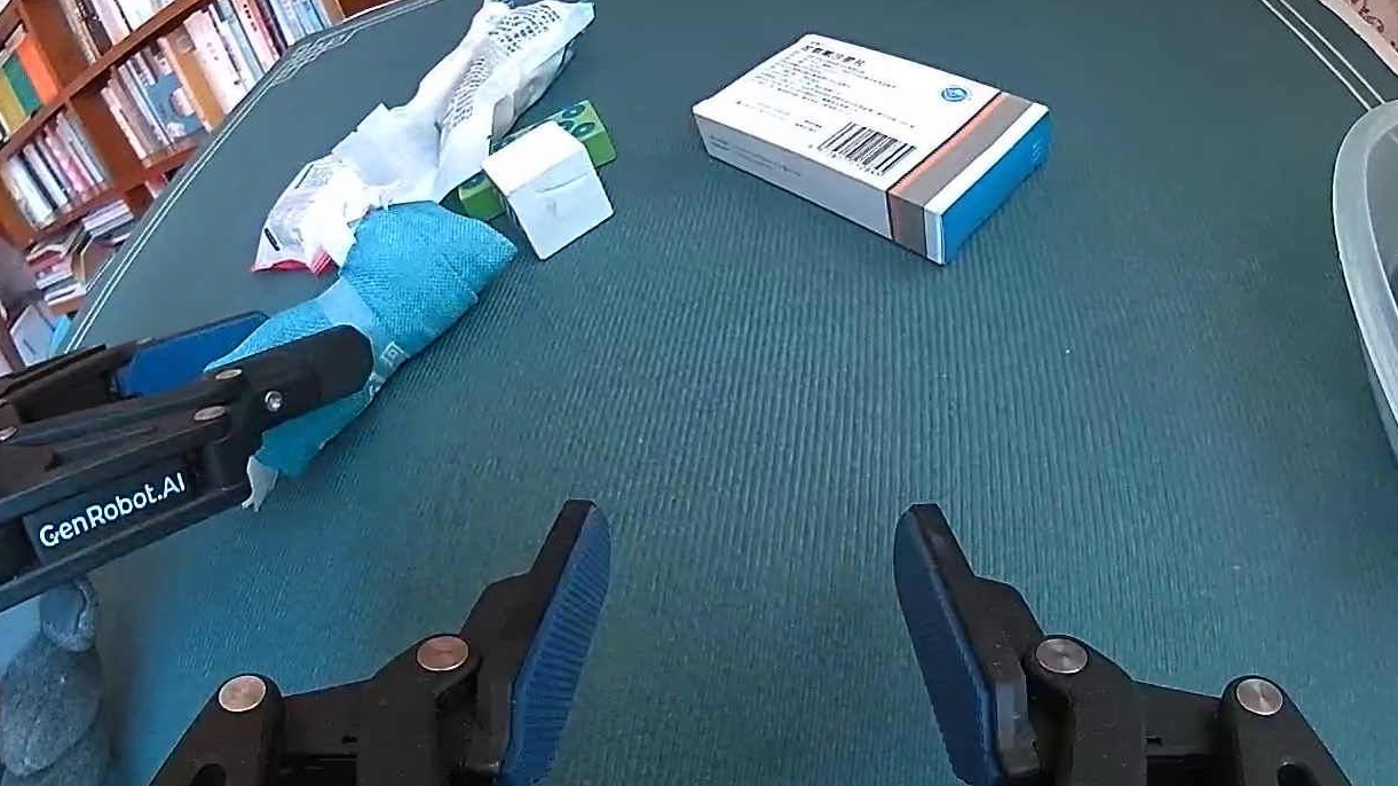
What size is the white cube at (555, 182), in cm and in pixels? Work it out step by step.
Real span ≈ 3.0 cm
Opposite edges: (511, 211), (591, 160)
Span in the image = √((591 − 511)² + (211 − 160)²) = 95 px
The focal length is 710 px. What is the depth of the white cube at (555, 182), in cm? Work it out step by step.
Distance from the camera = focal length × real span ÷ span in the image = 710 × 3.0 ÷ 95 = 22.4 cm
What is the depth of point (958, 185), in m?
0.180
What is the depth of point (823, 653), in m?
0.131
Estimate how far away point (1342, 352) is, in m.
0.141
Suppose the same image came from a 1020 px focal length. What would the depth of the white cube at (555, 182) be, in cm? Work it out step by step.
Distance from the camera = focal length × real span ÷ span in the image = 1020 × 3.0 ÷ 95 = 32.2 cm
